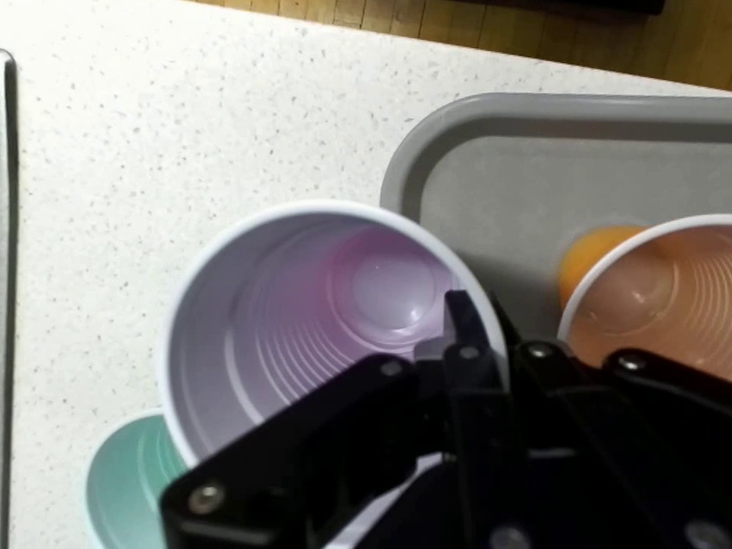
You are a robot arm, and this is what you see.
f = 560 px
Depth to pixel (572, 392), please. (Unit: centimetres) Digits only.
10.6
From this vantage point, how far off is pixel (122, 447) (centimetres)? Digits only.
25.8
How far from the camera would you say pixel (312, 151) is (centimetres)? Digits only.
30.8
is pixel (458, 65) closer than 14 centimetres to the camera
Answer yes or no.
No.
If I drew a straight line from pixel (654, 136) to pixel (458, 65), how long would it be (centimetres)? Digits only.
10.7
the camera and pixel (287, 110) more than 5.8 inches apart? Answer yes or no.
Yes.
